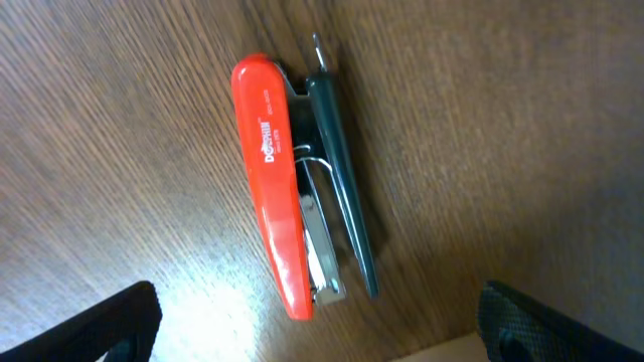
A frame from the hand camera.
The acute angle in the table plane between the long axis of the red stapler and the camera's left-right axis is 76 degrees.
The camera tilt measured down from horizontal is 66 degrees.
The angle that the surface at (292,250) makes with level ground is 8 degrees.
